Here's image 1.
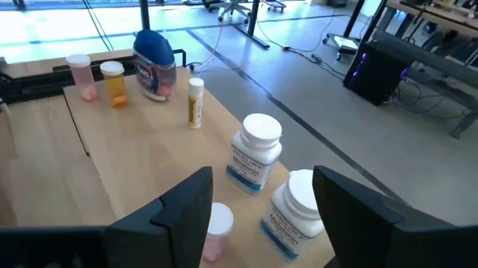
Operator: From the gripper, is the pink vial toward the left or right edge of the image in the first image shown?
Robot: left
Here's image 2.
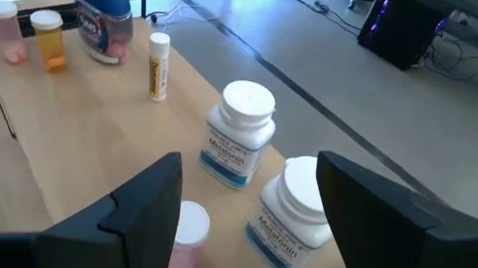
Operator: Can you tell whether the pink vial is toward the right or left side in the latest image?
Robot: left
